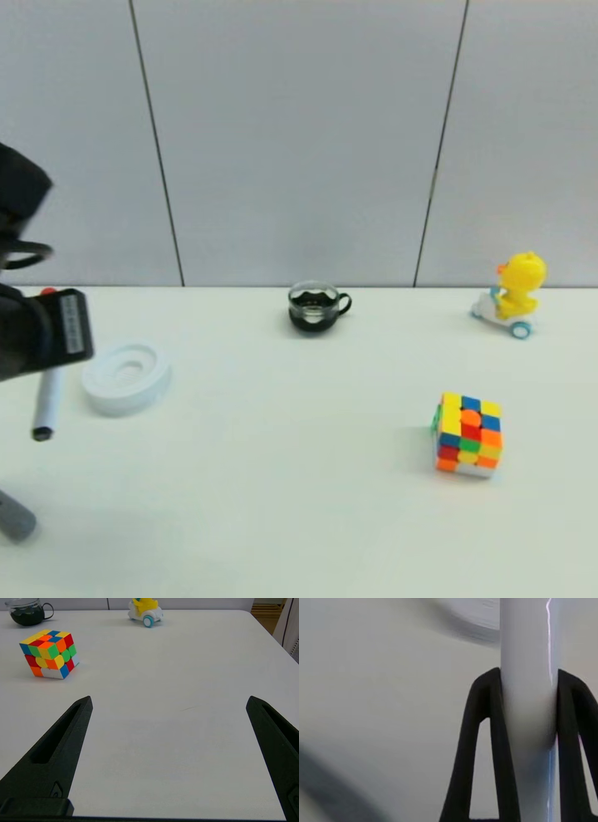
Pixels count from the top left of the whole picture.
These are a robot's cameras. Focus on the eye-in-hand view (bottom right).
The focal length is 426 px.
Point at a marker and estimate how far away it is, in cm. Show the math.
Position in the image: (529, 626)
Endpoints: (501, 674), (557, 674)
Span in pixels = 557 - 501 = 56 px
True span ≈ 1.5 cm
Depth = focal length · true span / span in pixels = 426 · 1.5 / 56 = 11.4 cm
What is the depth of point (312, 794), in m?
0.242
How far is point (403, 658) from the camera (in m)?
0.273
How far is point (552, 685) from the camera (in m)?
0.114
